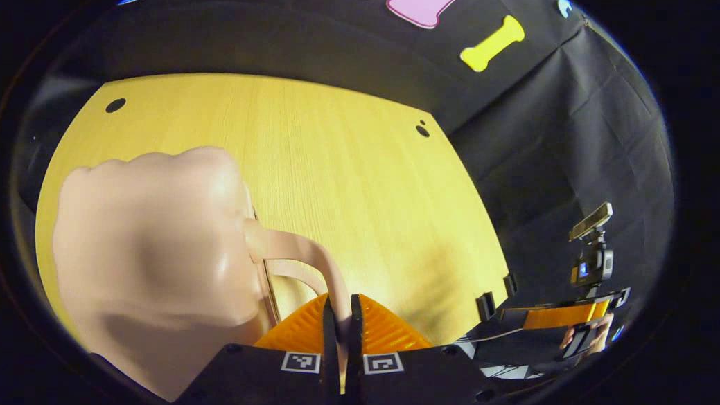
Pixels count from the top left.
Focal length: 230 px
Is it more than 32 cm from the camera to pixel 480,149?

yes

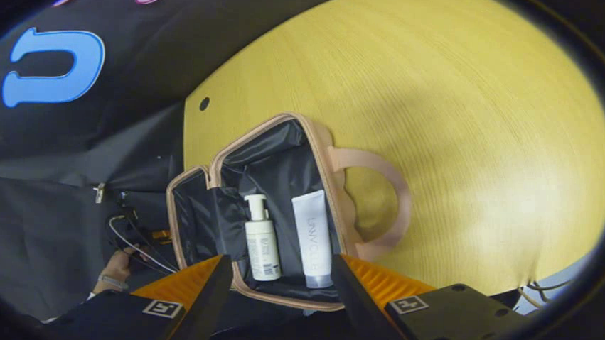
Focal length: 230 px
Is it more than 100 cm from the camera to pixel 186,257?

no

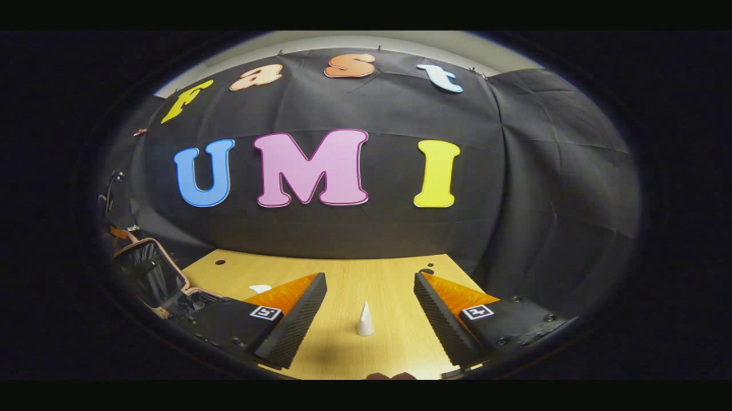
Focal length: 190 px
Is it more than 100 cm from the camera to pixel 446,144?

no

